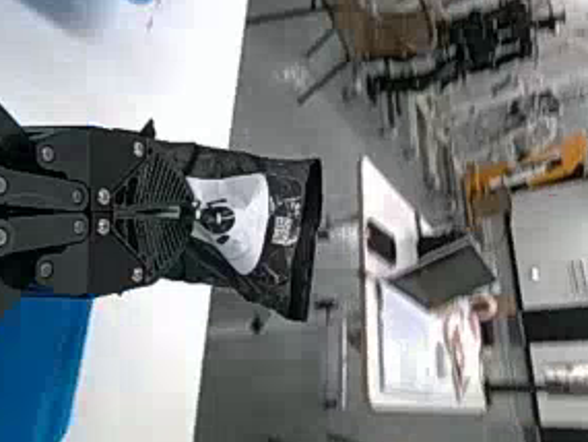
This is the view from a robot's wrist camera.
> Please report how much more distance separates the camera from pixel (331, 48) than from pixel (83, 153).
2.72 m
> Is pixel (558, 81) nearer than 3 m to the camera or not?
No
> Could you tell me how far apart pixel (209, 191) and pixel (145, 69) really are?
0.31 m
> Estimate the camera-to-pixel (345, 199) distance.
2.71 m
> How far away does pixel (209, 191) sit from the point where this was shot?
0.21 m
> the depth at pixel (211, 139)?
0.54 m
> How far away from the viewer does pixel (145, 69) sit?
0.47 m
